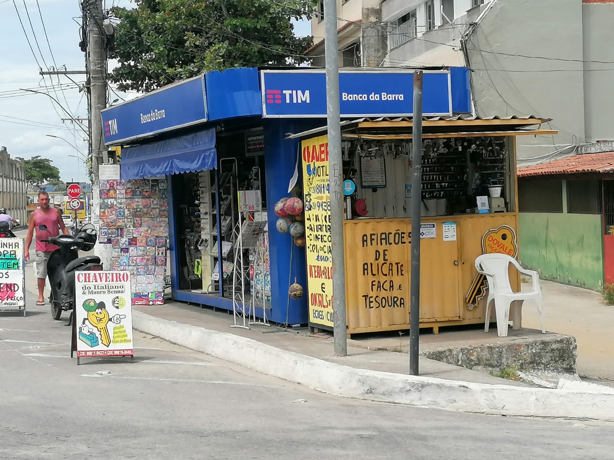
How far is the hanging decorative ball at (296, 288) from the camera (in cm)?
975.0
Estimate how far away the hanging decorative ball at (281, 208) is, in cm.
966.4
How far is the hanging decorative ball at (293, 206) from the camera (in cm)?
960.2
